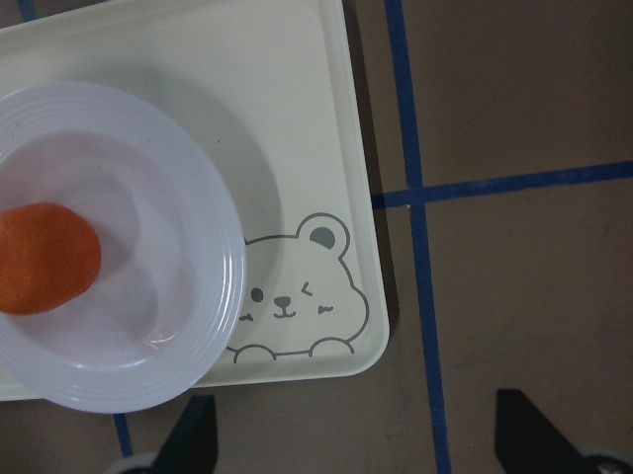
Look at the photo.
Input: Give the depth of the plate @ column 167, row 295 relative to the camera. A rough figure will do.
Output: Around 33 centimetres.
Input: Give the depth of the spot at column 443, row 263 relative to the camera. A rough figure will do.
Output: Around 30 centimetres.
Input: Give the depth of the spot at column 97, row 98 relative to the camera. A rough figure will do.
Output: Around 28 centimetres.
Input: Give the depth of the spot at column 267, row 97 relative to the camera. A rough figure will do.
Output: Around 29 centimetres.
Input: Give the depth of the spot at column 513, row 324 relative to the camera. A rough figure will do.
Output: Around 30 centimetres.
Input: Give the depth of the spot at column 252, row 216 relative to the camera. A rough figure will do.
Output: Around 31 centimetres.
